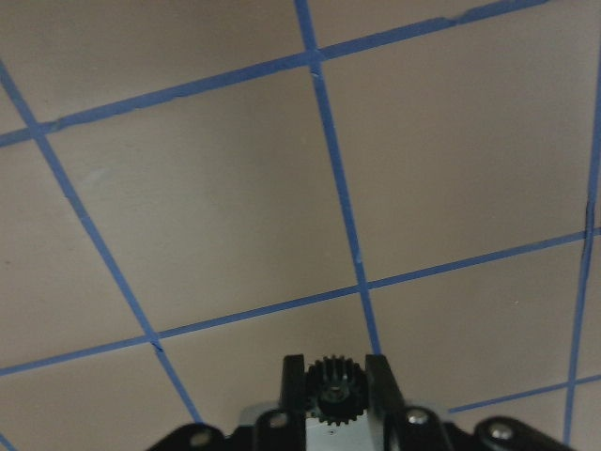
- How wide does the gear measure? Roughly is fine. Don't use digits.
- Eighteen millimetres.
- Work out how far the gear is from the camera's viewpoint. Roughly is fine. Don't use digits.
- One hundred forty-five millimetres.
